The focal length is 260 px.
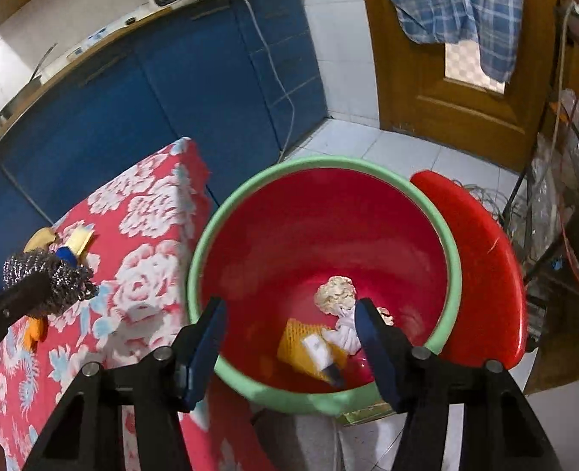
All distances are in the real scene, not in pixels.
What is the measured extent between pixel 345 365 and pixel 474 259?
0.223 metres

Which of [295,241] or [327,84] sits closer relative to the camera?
[295,241]

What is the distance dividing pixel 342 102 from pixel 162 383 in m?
1.368

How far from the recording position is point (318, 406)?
0.138 meters

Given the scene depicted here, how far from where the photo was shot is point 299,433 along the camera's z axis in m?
0.246

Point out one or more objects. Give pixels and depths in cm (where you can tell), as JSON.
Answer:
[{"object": "bin", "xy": [322, 225], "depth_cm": 34.4}, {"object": "yellow net", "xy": [297, 344]}, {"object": "crumpled ball", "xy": [335, 291], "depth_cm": 41.1}]

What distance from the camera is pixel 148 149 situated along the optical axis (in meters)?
0.677

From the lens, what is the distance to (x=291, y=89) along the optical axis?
1.017 m

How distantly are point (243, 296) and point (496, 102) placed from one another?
1.079 m

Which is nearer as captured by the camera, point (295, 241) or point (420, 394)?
point (420, 394)

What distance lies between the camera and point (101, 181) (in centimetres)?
59.4

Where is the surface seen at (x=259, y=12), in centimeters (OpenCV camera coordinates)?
(-11.2, -82.1, 70.6)

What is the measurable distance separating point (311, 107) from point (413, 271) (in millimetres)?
1104

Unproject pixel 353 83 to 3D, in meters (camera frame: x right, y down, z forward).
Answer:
(0.298, -0.712, 1.058)

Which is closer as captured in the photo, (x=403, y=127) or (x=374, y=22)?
(x=374, y=22)

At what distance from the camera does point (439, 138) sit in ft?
3.235

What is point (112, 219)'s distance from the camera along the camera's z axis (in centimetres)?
30.9

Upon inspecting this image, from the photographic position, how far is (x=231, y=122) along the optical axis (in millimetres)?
871
